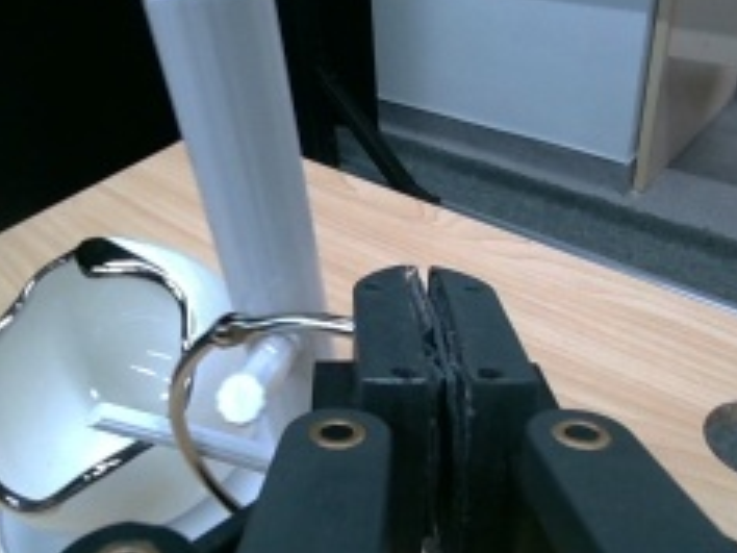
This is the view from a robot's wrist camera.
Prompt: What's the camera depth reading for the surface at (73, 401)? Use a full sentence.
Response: The distance between the lens and the surface at (73, 401) is 0.347m.

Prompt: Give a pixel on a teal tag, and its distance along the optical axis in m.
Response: I don't see the teal tag anywhere in the frame.

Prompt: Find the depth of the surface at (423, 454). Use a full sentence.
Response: The depth at the surface at (423, 454) is 0.080m.

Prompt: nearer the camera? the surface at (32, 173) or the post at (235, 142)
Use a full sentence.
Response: Of the surface at (32, 173) and the post at (235, 142), the lower depth value goes to the post at (235, 142).

